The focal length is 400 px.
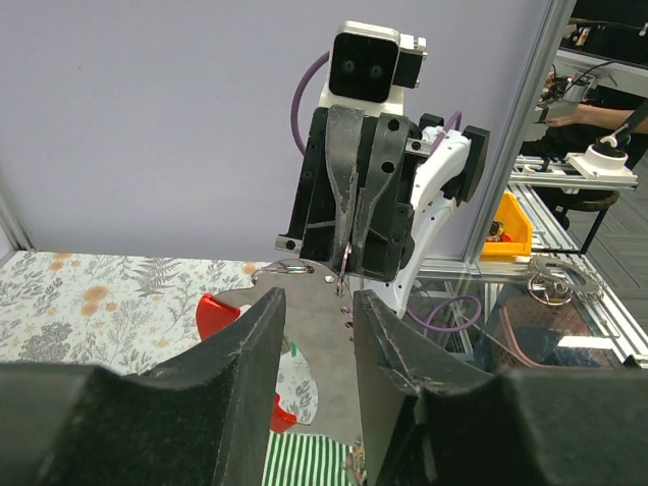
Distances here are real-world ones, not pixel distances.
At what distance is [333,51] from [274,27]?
46.5 cm

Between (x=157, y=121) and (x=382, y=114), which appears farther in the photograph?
(x=157, y=121)

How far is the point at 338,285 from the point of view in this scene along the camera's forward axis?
0.549 feet

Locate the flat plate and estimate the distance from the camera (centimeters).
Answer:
[316,344], 17.5 centimeters

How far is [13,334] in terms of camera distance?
0.69m

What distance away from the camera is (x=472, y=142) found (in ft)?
1.71

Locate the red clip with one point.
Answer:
[217,316]

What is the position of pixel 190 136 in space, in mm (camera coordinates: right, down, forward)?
(-256, -205, 759)

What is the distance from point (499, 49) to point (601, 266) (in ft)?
7.27

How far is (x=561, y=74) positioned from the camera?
2.994 feet

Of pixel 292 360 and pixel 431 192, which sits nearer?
pixel 431 192

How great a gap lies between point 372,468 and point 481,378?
4.6 cm

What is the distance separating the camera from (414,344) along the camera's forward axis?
9.0 centimetres

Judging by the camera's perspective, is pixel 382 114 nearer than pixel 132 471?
No

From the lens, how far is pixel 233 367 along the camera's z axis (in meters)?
0.07

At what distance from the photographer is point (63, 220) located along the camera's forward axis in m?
0.88

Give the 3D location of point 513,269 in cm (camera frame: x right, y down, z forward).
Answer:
(43.2, 6.0, 89.6)

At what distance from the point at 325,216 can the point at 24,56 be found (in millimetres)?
740

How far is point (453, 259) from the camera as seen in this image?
2.998 ft
